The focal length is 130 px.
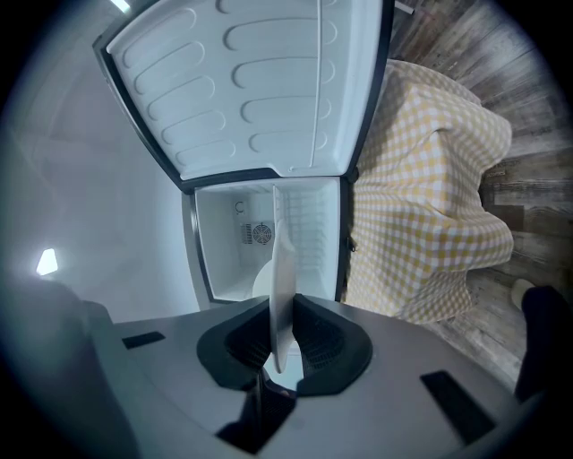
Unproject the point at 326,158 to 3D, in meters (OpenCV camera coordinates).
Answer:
(0.079, -0.142, 0.247)

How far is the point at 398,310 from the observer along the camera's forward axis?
167mm

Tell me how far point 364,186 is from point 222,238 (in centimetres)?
49.5

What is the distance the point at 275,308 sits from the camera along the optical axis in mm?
84

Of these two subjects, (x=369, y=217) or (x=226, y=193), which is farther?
(x=226, y=193)

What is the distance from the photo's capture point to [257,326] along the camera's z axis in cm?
7.0

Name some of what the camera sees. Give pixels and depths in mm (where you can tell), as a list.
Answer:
- fridge [260,238]: 576 mm
- plate [282,287]

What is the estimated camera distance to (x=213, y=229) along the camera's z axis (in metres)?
0.439

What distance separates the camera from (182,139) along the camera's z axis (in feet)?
0.660

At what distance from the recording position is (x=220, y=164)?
0.261 m

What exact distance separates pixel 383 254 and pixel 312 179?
241 mm

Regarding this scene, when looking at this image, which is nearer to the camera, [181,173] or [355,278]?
[181,173]

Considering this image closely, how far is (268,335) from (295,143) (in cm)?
28.4

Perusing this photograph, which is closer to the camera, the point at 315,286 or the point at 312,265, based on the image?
the point at 315,286

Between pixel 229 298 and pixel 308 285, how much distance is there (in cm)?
28.6

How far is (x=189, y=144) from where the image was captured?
0.215 metres

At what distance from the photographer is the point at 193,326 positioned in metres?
0.049

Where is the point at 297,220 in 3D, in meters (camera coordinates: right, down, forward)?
(0.046, -0.034, 0.561)
